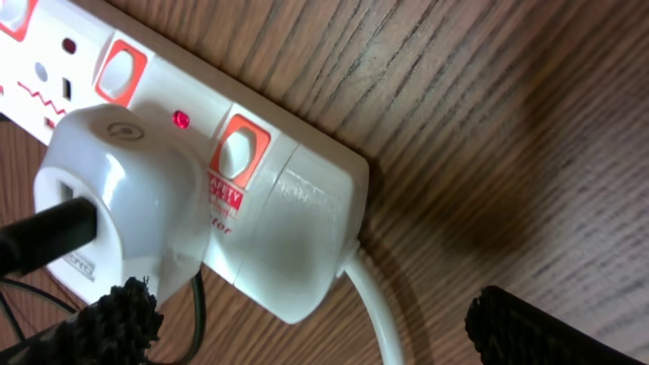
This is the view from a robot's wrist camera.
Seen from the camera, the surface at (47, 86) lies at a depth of 131mm.
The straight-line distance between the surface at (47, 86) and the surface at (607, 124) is 192mm.
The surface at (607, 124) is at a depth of 86mm.
